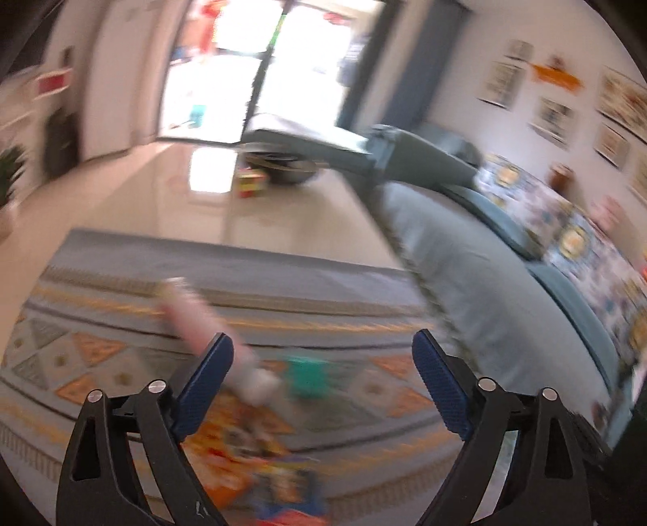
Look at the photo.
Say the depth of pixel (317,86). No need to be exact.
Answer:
Around 80 inches.
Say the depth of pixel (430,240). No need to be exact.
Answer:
Around 35 inches.
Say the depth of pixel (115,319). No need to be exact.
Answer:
Around 9 inches.
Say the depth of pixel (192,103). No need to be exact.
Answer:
Around 101 inches.
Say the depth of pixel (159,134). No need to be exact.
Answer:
Around 73 inches.
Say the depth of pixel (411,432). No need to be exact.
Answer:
Around 10 inches.
